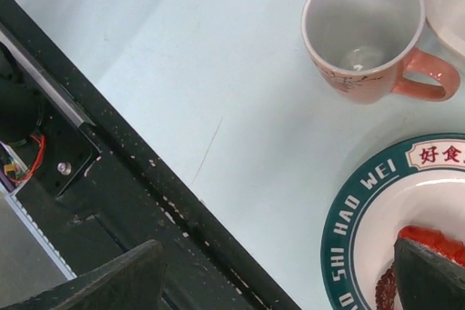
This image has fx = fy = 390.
Projected onto the approach axis, the distance from the fingertips to the mug at pixel 363,19 comes to 23.2 centimeters.
Straight-line range from the fingertips to the plate at pixel 454,183: 23.4 centimeters.
Relative to the end effector, the mug at pixel 363,19 falls on the right.
